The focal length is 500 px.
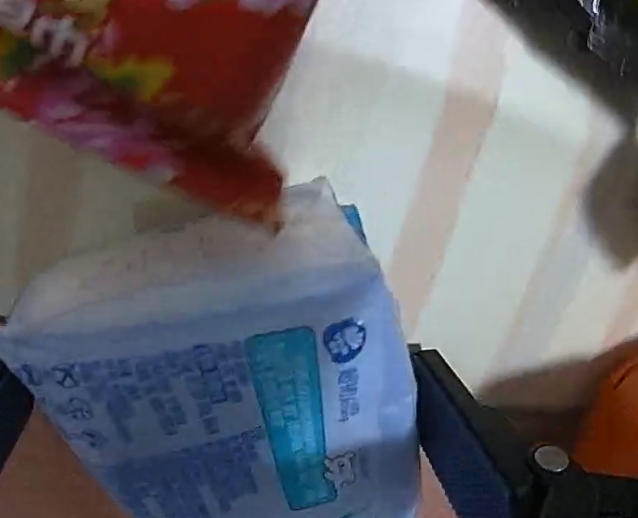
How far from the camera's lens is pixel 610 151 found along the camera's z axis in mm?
121

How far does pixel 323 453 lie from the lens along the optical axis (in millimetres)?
94

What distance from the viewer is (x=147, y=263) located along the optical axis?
0.089 meters

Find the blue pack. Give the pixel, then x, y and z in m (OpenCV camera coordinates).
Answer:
(237,410), at (-0.014, 0.027, 0.086)

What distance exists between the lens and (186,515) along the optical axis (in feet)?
0.319

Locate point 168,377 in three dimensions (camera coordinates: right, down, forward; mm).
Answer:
(-25, 20, 80)

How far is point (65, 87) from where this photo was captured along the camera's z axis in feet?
0.246

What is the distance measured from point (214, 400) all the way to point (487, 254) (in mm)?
80

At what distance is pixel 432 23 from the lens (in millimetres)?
101

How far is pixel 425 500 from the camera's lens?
0.554ft

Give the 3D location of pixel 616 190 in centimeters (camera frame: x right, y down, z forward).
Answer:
(8.9, -1.7, 12.7)

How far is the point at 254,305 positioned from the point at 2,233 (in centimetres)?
7.4

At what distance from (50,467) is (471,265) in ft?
0.470

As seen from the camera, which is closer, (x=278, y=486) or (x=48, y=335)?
(x=48, y=335)

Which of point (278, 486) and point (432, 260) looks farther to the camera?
point (432, 260)

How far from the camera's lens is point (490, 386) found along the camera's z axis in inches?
5.76

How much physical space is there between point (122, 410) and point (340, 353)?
1.57 inches

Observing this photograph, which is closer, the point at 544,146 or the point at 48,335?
the point at 48,335
